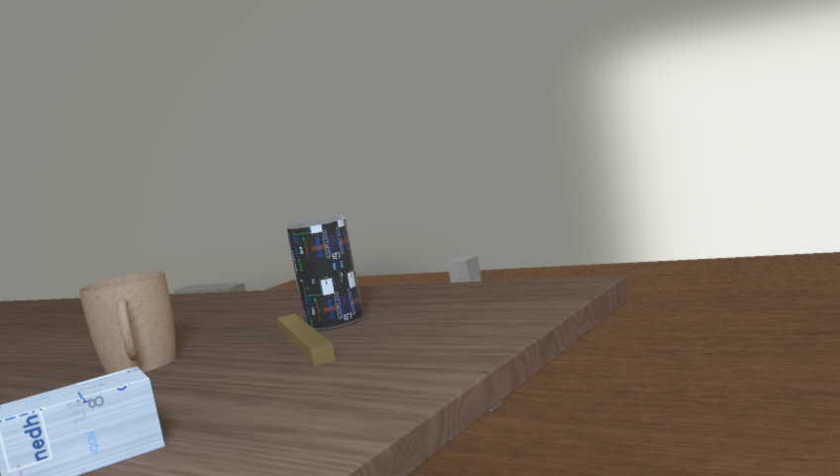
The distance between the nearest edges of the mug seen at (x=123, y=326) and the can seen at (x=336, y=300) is 13.8 cm.
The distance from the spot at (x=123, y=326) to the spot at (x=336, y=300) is 21.8 cm.
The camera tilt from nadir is 82 degrees.
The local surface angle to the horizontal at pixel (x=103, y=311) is 89 degrees.
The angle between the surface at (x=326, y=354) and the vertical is 0 degrees.
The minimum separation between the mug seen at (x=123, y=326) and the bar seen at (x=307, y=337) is 11.2 cm.
